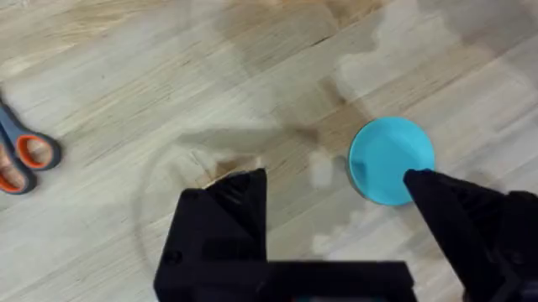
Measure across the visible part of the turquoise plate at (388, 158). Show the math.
Actual size: about 11.9 cm
Edge pixels: (363, 196), (415, 123)
Apparent size = sqrt((415 - 363)^2 + (196 - 123)^2) = 90 px
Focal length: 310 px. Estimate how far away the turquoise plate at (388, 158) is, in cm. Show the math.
Depth = focal length * actual size / apparent size = 310 * 11.9 / 90 = 41.0 cm
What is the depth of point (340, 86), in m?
0.40
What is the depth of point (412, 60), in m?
0.41
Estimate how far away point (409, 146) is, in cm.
40.3
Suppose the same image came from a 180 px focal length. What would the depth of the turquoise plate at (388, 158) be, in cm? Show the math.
Depth = focal length * actual size / apparent size = 180 * 11.9 / 90 = 23.8 cm
